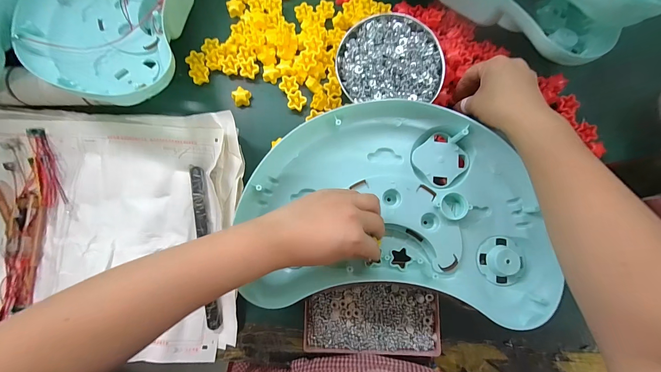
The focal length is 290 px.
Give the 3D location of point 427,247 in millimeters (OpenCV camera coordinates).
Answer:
(115, 72, 342)

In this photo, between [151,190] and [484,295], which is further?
[151,190]

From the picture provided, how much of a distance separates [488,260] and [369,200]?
160mm

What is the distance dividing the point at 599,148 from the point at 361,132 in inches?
12.26

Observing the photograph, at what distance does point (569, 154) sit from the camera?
0.247 metres

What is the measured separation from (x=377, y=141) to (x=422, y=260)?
148 millimetres

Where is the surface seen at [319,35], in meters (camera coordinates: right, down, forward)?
(-0.015, -0.207, 0.400)

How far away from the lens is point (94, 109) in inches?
16.07

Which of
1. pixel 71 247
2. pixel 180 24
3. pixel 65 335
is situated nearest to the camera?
pixel 65 335

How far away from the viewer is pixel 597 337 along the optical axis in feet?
0.736

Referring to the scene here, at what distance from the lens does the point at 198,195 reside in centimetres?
38.1

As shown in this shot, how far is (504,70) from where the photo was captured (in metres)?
0.305

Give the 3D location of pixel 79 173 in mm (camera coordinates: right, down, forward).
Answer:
(-332, -17, 382)

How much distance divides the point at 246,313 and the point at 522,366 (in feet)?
1.115

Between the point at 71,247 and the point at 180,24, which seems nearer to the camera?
the point at 71,247

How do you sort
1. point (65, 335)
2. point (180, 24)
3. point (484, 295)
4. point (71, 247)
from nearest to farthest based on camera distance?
point (65, 335)
point (484, 295)
point (71, 247)
point (180, 24)

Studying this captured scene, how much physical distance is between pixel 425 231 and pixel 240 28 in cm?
37.9

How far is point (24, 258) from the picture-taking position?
351mm

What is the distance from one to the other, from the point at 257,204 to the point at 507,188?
11.19 inches

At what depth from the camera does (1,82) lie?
37.0 cm

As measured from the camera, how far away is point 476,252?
32.8cm

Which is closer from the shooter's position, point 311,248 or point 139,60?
point 311,248

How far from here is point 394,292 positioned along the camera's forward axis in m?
0.361
